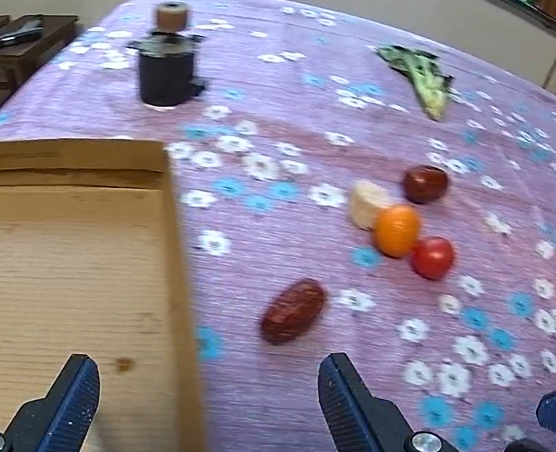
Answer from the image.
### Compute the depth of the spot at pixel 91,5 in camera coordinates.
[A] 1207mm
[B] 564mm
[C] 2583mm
A

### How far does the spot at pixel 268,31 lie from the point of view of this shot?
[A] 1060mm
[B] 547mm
B

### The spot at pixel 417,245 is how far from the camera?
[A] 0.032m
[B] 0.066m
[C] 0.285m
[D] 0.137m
C

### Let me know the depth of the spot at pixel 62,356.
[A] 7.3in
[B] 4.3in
A

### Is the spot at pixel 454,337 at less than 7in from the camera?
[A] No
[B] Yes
A

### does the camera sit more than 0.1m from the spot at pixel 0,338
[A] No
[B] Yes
B

